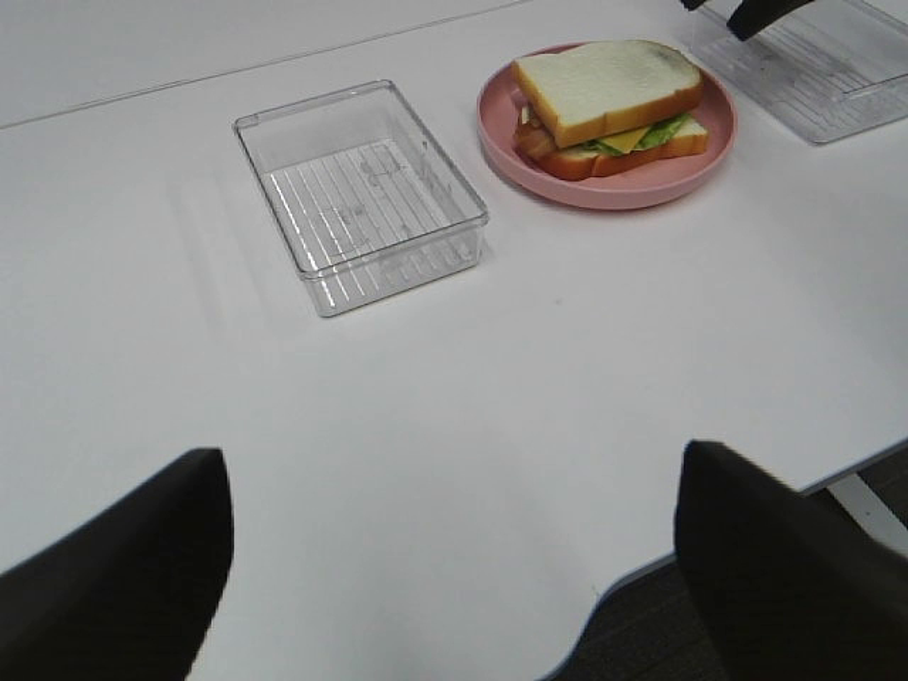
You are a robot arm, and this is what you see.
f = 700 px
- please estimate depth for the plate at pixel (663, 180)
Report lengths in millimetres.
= 549
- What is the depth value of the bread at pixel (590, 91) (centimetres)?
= 54.4
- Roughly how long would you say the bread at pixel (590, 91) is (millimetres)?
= 135
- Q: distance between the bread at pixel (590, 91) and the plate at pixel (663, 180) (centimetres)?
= 8.9
